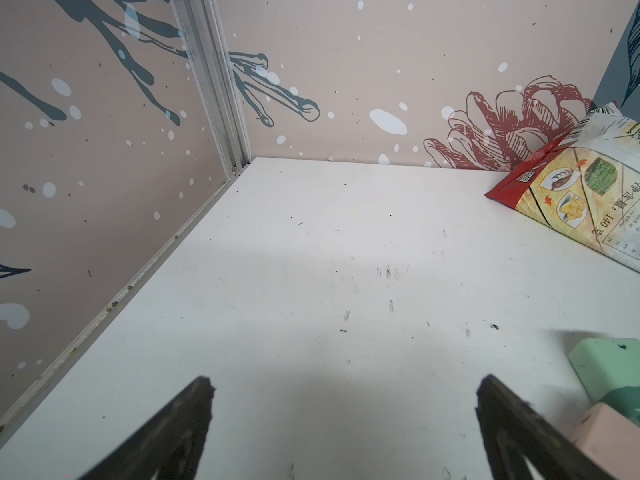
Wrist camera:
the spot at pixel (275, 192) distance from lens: 38.5 cm.
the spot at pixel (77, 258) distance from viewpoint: 29.7 cm.
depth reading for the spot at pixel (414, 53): 36.4 cm.
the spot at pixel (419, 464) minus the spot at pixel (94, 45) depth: -13.3 cm.
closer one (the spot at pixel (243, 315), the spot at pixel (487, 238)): The spot at pixel (243, 315).
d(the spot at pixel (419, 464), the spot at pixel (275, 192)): 31.9 cm.
